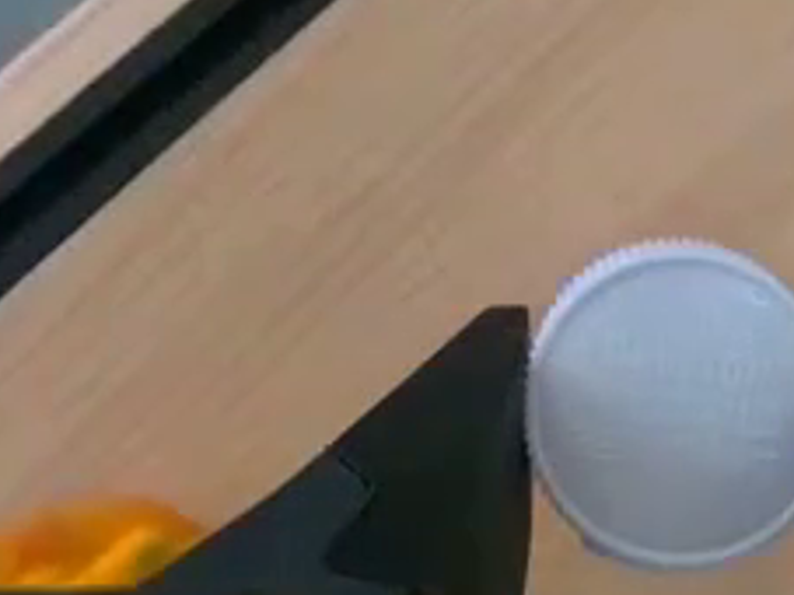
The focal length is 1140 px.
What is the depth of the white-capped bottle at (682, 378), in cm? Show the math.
Real size ≈ 2.7 cm
Edges: (682, 239), (682, 568)
Apparent size = 568 − 239 = 329 px
Distance from the camera = focal length × real size / apparent size = 1140 × 2.7 / 329 = 9.4 cm
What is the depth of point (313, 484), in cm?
7.1
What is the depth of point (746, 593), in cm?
15.6
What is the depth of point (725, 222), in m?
0.162
